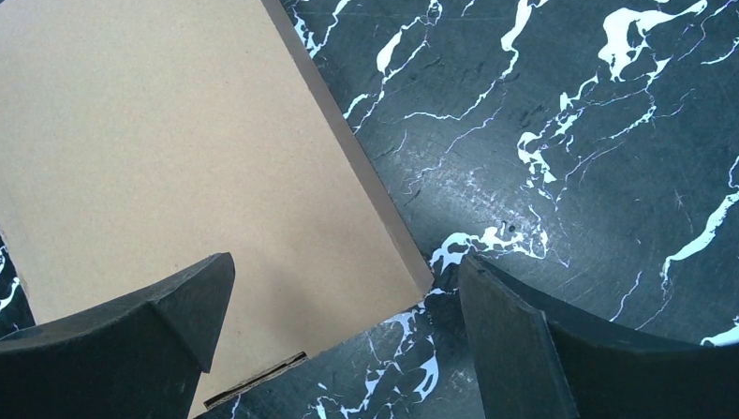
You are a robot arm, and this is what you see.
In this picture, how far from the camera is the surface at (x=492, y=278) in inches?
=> 4.5
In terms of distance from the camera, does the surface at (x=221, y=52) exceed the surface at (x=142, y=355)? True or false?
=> True.
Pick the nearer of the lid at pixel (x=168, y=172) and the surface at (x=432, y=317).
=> lid at pixel (x=168, y=172)
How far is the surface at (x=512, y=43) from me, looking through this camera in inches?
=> 9.2
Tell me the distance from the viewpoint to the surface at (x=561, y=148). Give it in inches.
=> 8.9
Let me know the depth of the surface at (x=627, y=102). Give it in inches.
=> 8.7
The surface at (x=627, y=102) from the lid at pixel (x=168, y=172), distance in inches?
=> 9.7
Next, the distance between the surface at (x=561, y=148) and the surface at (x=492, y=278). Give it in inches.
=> 5.6
